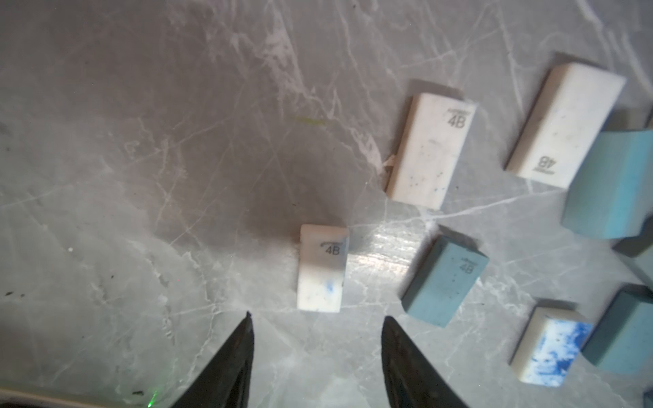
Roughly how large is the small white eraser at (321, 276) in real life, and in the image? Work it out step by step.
Physical size ≈ 4.5 cm
Edge pixels: (319, 311), (325, 225)
Size in pixels = √((325 − 319)² + (311 − 225)²) = 86 px
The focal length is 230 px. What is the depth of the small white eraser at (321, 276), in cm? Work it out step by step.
Depth = focal length × physical size / size in pixels = 230 × 4.5 / 86 = 12.0 cm
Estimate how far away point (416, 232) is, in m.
0.121
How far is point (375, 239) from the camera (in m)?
0.123
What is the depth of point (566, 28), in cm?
9.3
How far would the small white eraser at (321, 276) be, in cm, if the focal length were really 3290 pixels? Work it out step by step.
Depth = focal length × physical size / size in pixels = 3290 × 4.5 / 86 = 172.2 cm
